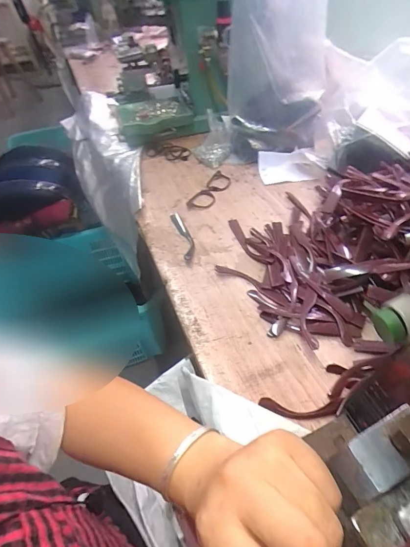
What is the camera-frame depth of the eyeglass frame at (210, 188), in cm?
74.4
